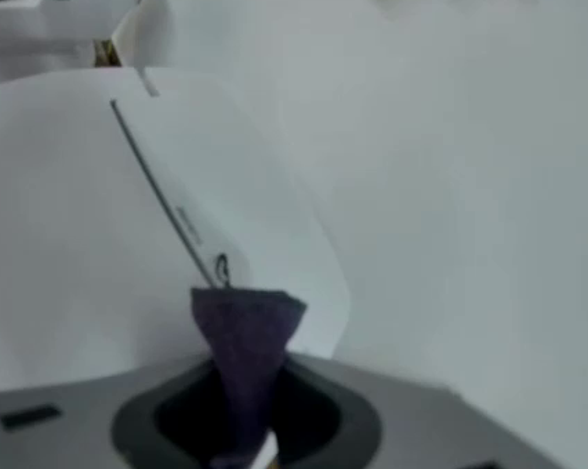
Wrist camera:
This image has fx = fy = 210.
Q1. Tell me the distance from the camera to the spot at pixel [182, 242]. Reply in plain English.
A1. The z-distance from the camera to the spot at pixel [182, 242] is 13.9 centimetres.

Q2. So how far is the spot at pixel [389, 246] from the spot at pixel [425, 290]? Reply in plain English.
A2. The distance separating the spot at pixel [389, 246] and the spot at pixel [425, 290] is roughly 11.3 centimetres.

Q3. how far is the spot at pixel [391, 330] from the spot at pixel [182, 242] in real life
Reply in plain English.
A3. The spot at pixel [182, 242] and the spot at pixel [391, 330] sit about 46.2 centimetres from each other.

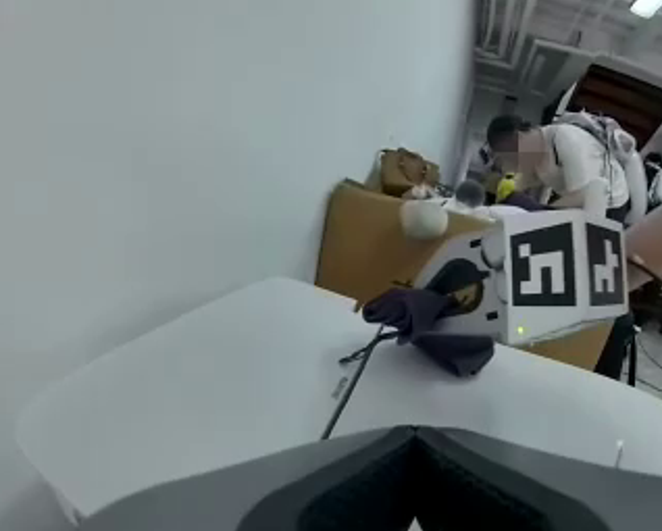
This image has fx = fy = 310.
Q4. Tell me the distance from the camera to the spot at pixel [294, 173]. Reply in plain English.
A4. The z-distance from the camera to the spot at pixel [294, 173] is 67.5 centimetres.

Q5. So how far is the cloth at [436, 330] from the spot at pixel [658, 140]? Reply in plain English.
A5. The distance separating the cloth at [436, 330] and the spot at pixel [658, 140] is roughly 509.0 centimetres.

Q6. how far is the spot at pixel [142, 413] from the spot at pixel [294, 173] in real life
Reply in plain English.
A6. The spot at pixel [294, 173] and the spot at pixel [142, 413] sit about 56.3 centimetres from each other.

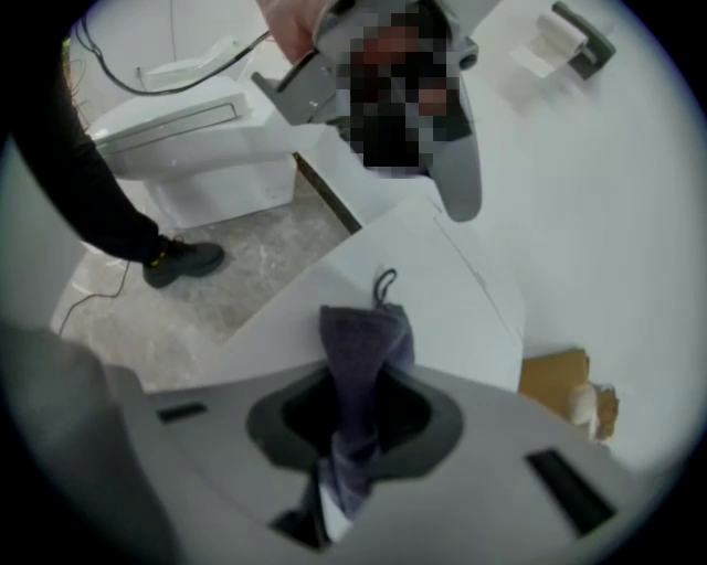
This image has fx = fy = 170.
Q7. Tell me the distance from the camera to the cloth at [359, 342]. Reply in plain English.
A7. The z-distance from the camera to the cloth at [359, 342] is 9.0 centimetres.

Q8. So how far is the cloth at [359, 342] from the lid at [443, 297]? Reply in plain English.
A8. The distance separating the cloth at [359, 342] and the lid at [443, 297] is roughly 13.7 centimetres.

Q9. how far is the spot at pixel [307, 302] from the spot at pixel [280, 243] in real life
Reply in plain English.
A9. The spot at pixel [280, 243] and the spot at pixel [307, 302] sit about 60.7 centimetres from each other.

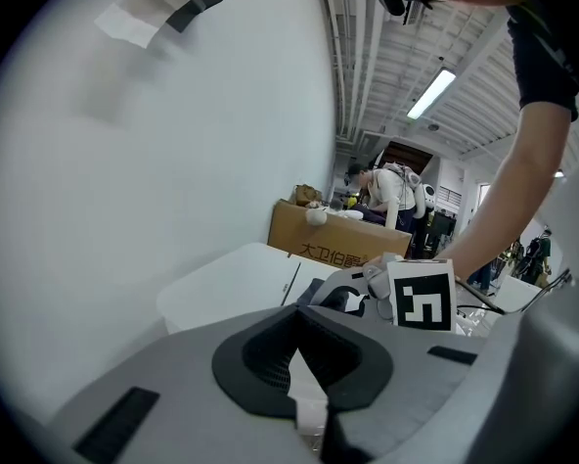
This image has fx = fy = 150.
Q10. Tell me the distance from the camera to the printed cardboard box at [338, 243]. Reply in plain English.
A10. The z-distance from the camera to the printed cardboard box at [338, 243] is 77.8 centimetres.

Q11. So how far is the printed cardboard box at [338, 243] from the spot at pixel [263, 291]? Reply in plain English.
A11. The distance separating the printed cardboard box at [338, 243] and the spot at pixel [263, 291] is roughly 59.8 centimetres.

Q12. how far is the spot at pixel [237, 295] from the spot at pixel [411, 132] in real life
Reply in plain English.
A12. The spot at pixel [411, 132] and the spot at pixel [237, 295] sit about 452.0 centimetres from each other.

